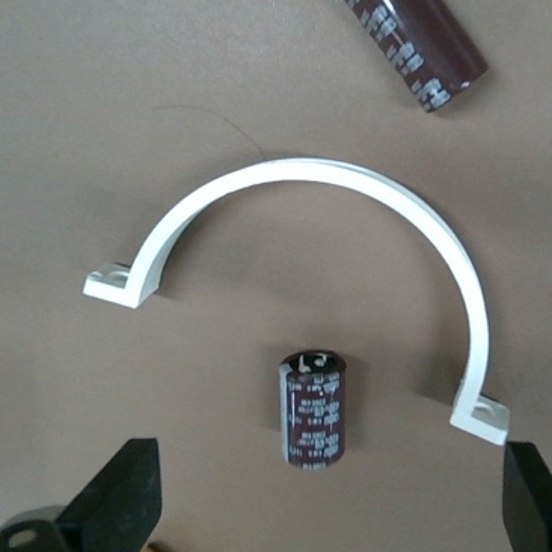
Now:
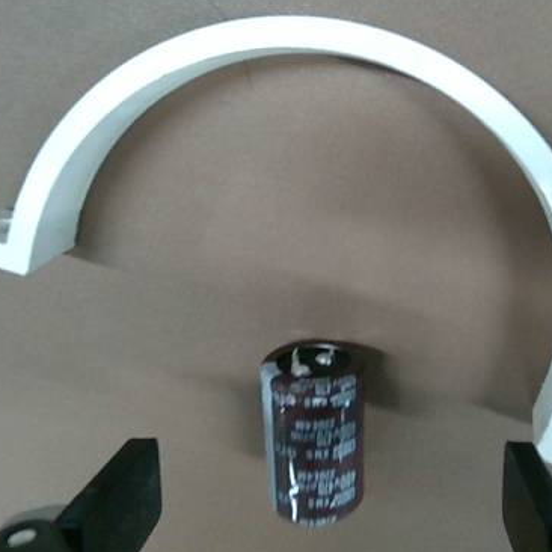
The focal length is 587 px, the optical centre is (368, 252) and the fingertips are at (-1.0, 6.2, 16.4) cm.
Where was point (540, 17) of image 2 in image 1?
[450, 155]
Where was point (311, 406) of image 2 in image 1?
[311, 391]
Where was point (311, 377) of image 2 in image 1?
[311, 373]
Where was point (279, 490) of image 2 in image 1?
[290, 445]
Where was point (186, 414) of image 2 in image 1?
[227, 398]
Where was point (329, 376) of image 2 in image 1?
[322, 372]
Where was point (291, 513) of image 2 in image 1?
[297, 460]
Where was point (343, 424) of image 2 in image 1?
[331, 403]
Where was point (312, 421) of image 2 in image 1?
[312, 400]
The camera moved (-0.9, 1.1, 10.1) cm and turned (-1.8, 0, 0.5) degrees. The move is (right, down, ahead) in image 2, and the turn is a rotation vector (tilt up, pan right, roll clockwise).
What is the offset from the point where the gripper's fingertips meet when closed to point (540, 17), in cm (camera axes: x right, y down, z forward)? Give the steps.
Match in image 1: (450, 155)
Lens distortion: small
Without the rotation = (450, 155) rotated by (1.8, 0, -0.5) degrees = (450, 135)
Parallax in y = 135 - 17 = 118 px
Pixels from centre = 135 - 252 = -117 px
Depth = (focal length · move down - pixels from centre · move ahead) / parallax = (587 · 1.1 - (-117) · 10.1) / 118 = (645.7 - (-1181.7)) / 118 = 1827.4 / 118 = 15.5 cm
Right of the camera = (x - centre x) · depth / focal length = (540 - 368) · 15.5 / 587 = 4.5 cm
Down from the camera = (y - centre y) · depth / focal length = (17 - 252) · 15.5 / 587 = -6.2 cm
Offset = (right, down, depth) - fingertips = (4.5, -6.2, 15.5) - (-1.0, 6.2, 16.4) = (5.5, -12.4, -0.9) cm
Between the fingers? no
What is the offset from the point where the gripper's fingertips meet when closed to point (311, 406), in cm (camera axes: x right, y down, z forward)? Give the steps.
Match in image 1: (311, 391)
Lens distortion: small
Without the rotation = (311, 391) rotated by (1.8, 0, -0.5) degrees = (313, 372)
Parallax in y = 372 - 406 = -34 px
Pixels from centre = 372 - 252 = 120 px
Depth = (focal length · move down - pixels from centre · move ahead) / parallax = (587 · 1.1 - 120 · 10.1) / (-34) = (645.7 - 1212) / (-34) = -566.3 / (-34) = 16.7 cm
Right of the camera = (x - centre x) · depth / focal length = (311 - 368) · 16.7 / 587 = -1.6 cm
Down from the camera = (y - centre y) · depth / focal length = (406 - 252) · 16.7 / 587 = 4.4 cm
Offset = (right, down, depth) - fingertips = (-1.6, 4.4, 16.7) - (-1.0, 6.2, 16.4) = (-0.6, -1.8, 0.3) cm
Between the fingers? no
